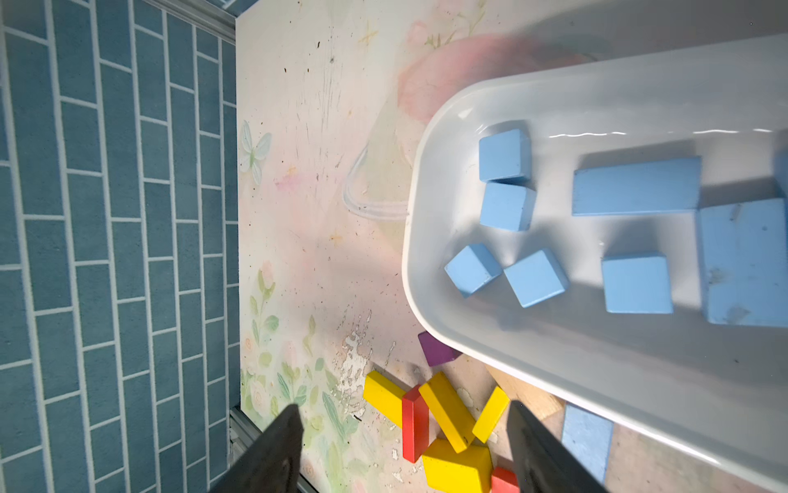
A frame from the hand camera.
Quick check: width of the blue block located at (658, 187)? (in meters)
0.028
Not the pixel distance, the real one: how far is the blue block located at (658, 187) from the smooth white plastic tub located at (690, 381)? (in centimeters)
11.4
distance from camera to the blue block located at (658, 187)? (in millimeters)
163
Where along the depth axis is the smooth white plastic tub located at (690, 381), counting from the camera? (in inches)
6.8
